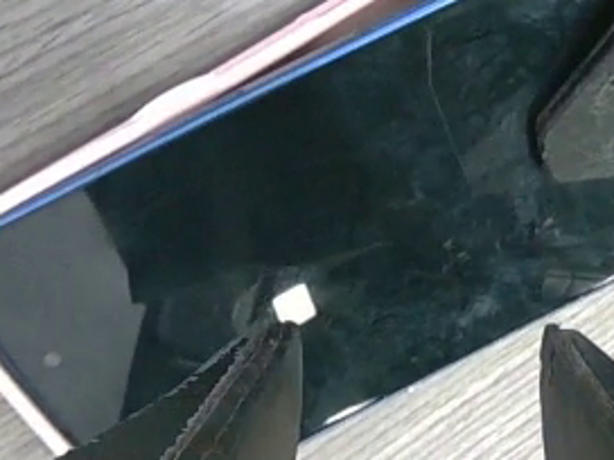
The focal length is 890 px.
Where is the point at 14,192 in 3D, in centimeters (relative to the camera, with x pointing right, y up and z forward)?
(-5.4, 0.7, 17.4)

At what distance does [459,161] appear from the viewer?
0.171 metres

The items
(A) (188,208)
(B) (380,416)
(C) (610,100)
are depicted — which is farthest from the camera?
(B) (380,416)

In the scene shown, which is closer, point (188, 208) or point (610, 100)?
point (610, 100)

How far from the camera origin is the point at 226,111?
0.550 feet

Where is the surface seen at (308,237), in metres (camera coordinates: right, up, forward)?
(0.001, -0.002, 0.178)

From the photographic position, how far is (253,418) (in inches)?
4.35

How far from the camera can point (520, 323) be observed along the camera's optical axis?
0.192 meters

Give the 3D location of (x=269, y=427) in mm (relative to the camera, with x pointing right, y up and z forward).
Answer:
(-5, -27, 121)

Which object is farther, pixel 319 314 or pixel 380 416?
pixel 380 416

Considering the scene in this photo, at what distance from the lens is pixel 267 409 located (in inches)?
4.69

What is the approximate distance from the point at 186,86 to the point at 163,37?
0.035 ft

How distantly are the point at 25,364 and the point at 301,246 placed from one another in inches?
2.19

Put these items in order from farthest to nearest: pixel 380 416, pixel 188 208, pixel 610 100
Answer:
1. pixel 380 416
2. pixel 188 208
3. pixel 610 100

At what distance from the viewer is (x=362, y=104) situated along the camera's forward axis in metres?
0.168

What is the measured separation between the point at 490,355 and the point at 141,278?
89 millimetres

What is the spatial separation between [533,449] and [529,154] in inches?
3.52

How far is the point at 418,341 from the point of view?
0.191 m

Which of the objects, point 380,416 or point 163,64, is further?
point 380,416

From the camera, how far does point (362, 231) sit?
178 mm

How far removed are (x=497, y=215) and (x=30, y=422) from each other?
10.0 cm

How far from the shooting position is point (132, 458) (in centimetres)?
9.0
